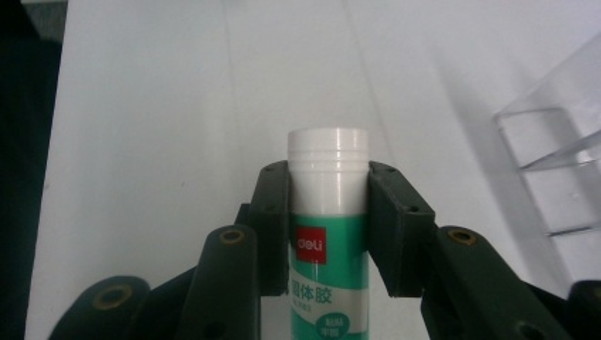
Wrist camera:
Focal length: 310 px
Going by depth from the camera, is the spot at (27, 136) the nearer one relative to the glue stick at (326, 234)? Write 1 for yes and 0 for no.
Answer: 0
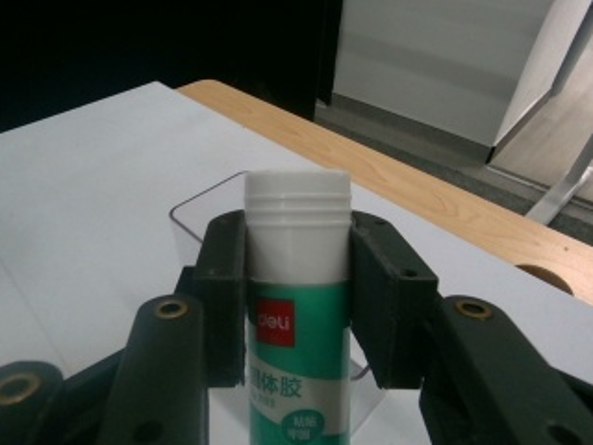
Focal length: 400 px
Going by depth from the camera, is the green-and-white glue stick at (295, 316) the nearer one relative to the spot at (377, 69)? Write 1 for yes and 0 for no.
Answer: 1
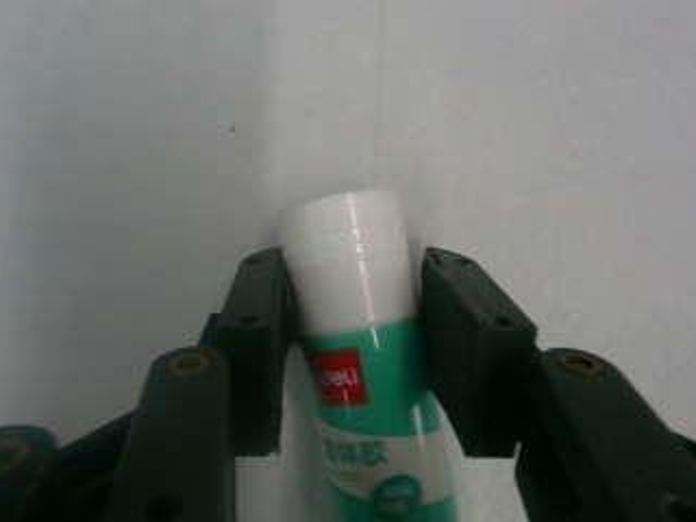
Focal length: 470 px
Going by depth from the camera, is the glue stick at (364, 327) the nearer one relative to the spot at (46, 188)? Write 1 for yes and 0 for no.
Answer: 1
